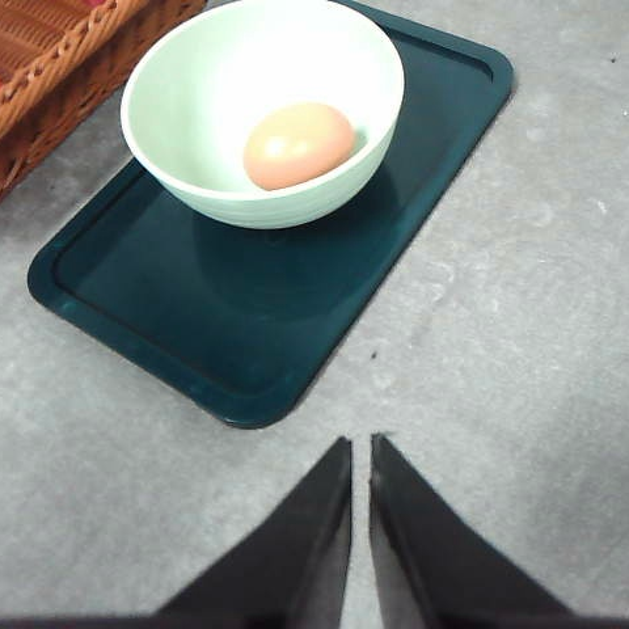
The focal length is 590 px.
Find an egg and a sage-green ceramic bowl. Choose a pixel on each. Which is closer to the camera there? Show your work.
Egg: at (303, 140), depth ≈ 28.5 cm
Sage-green ceramic bowl: at (245, 59), depth ≈ 32.3 cm
Compare the depths: 28.5 < 32.3
Answer: egg
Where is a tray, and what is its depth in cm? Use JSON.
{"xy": [233, 313], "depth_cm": 29.2}
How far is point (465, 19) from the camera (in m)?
0.385
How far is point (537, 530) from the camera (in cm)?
24.1
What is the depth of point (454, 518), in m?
0.089
